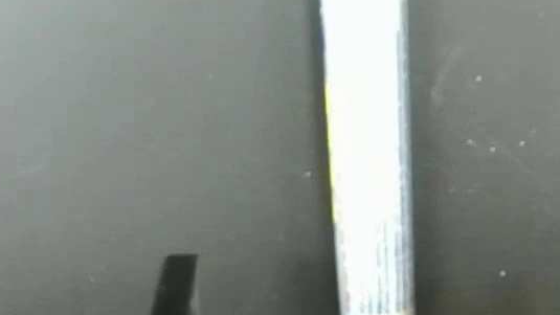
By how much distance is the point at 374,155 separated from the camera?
0.178 metres

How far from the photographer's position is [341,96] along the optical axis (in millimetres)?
178

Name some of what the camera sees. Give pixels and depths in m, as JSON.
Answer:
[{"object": "marker", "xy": [367, 145], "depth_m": 0.177}]

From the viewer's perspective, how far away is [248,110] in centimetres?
18.9

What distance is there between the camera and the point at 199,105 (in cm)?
18.8

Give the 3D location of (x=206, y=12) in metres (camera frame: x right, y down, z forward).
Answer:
(-0.018, -0.035, 0.185)

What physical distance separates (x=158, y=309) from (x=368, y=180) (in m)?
0.065

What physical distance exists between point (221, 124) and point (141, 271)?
4.4 cm

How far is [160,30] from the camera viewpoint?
0.185 metres

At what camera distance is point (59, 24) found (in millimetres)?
185

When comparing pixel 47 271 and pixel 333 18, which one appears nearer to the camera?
pixel 333 18

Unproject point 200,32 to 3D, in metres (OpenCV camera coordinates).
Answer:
(-0.019, -0.030, 0.185)

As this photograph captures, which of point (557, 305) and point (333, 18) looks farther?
point (557, 305)

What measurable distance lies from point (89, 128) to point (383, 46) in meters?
0.074

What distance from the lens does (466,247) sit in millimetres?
195

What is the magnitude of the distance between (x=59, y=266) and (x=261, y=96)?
6.8cm

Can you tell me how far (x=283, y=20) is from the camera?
0.185 m
